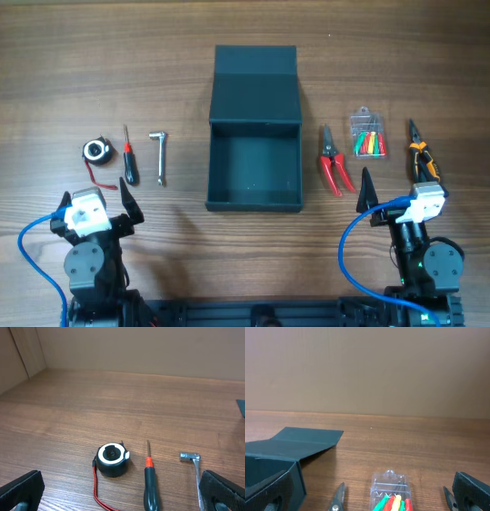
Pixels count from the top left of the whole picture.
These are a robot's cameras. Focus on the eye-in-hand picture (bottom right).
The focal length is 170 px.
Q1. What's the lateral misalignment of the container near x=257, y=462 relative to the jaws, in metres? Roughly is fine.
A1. left 0.20

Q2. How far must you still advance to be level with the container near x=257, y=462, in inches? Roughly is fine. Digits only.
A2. 6

